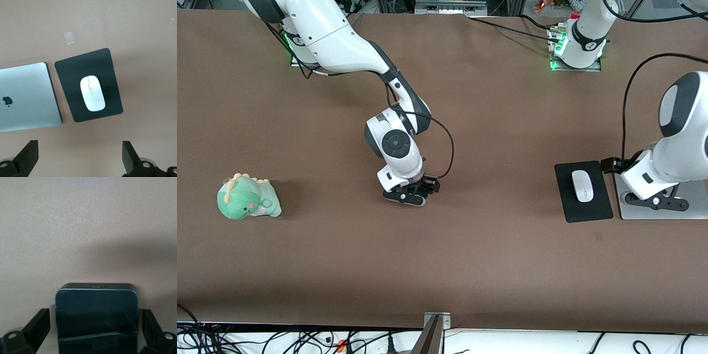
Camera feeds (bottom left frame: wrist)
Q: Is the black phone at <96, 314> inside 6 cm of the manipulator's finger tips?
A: Yes
